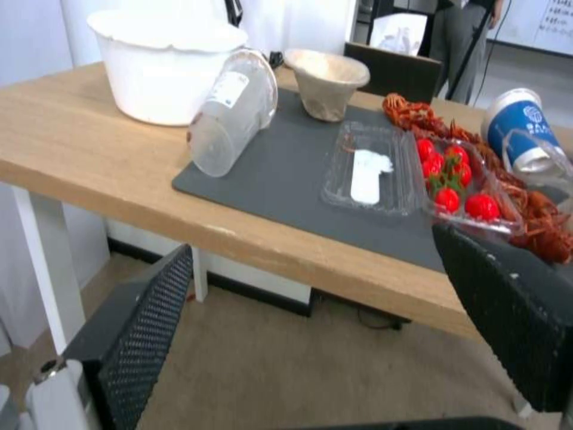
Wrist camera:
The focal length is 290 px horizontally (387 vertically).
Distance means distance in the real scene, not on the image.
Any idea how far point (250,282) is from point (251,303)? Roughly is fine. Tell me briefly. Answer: As the crow flies, point (250,282) to point (251,303) is 7cm.
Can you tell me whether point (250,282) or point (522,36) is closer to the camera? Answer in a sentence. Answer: From the camera's viewpoint, the closer of point (250,282) and point (522,36) is point (250,282).
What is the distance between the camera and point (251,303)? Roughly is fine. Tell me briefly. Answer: Point (251,303) is at a depth of 123cm.
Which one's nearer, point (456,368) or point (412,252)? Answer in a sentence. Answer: The nearer to the camera, of point (456,368) and point (412,252), is point (412,252).
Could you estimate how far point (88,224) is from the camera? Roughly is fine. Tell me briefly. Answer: The distance between the lens and point (88,224) is 118cm.
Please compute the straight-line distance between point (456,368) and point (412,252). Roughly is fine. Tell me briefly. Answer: Straight-line distance, point (456,368) to point (412,252): 111cm.
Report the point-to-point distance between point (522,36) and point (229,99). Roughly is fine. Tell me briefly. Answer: Straight-line distance, point (522,36) to point (229,99): 286cm.
